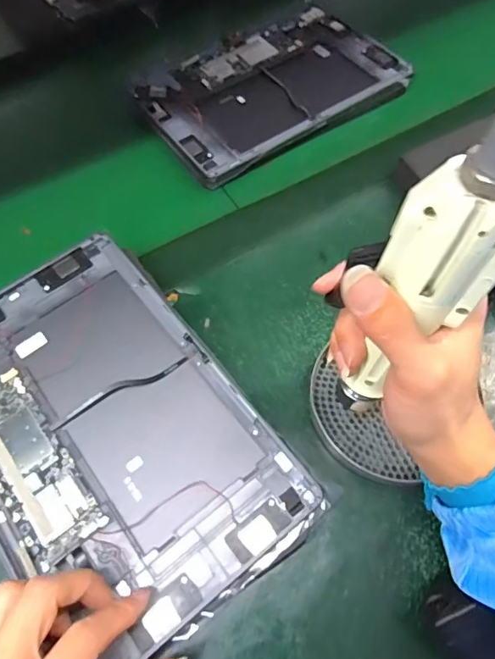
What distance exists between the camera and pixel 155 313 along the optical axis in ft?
1.117

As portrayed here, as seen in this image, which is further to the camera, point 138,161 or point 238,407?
point 138,161

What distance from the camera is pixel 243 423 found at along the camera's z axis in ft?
1.005

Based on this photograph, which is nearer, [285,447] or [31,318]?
[285,447]

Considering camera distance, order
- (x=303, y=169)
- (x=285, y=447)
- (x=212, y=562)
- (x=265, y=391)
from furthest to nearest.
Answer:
1. (x=303, y=169)
2. (x=265, y=391)
3. (x=285, y=447)
4. (x=212, y=562)

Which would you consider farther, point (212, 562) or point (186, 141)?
point (186, 141)

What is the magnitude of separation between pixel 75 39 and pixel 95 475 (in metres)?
0.497

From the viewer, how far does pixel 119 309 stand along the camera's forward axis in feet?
1.118

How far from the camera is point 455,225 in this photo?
163mm

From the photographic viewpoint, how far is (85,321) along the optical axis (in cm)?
33.6

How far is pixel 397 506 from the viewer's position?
308 mm

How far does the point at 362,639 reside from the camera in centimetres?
27.5

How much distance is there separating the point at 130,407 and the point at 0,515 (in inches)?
3.80

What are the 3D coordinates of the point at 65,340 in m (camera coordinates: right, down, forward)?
(-0.128, 0.007, 0.334)

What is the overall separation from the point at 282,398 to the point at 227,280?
108 millimetres

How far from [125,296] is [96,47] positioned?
1.232 feet

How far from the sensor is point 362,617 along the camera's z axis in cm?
28.0

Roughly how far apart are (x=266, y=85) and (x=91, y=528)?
1.443 ft

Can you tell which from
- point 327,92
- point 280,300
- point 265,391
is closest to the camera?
point 265,391

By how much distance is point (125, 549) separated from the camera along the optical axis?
275mm

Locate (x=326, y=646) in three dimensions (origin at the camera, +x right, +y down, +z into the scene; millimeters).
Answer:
(45, 180, 272)

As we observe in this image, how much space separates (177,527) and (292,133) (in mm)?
358

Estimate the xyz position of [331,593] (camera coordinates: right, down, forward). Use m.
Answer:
(0.050, 0.156, 0.284)
